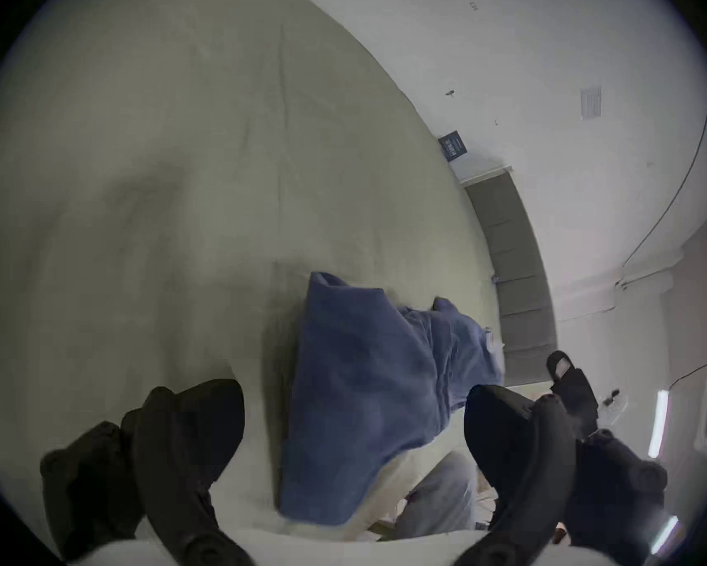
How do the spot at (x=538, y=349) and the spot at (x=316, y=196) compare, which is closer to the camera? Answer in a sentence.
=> Depth-wise, of the spot at (x=538, y=349) and the spot at (x=316, y=196), the nearer is the spot at (x=316, y=196).
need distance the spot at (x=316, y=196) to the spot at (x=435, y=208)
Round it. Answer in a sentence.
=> In the real scene, the spot at (x=316, y=196) and the spot at (x=435, y=208) are separated by 0.37 metres, point to point.
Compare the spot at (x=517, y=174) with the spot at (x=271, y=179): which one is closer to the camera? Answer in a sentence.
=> Of the spot at (x=517, y=174) and the spot at (x=271, y=179), the shallower in depth is the spot at (x=271, y=179).
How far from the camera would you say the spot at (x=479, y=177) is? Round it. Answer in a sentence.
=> The z-distance from the camera to the spot at (x=479, y=177) is 1.17 metres.
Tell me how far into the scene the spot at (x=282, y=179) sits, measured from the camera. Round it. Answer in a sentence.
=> In camera coordinates, the spot at (x=282, y=179) has a depth of 0.15 metres.
